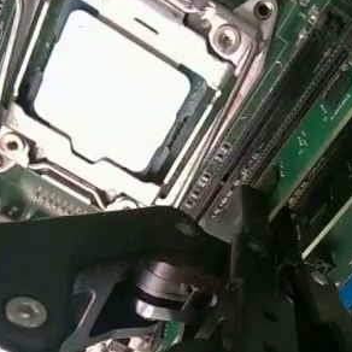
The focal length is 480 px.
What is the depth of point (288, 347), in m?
0.088
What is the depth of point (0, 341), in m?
0.068
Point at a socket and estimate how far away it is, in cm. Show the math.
Location: (116, 89)
Endpoints: (13, 39), (233, 120)
Size in the image = √((233 - 13)² + (120 - 39)²) = 234 px
Physical size ≈ 7.6 cm
Distance from the camera = focal length × physical size / size in the image = 480 × 7.6 / 234 = 15.6 cm
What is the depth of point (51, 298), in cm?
7.9
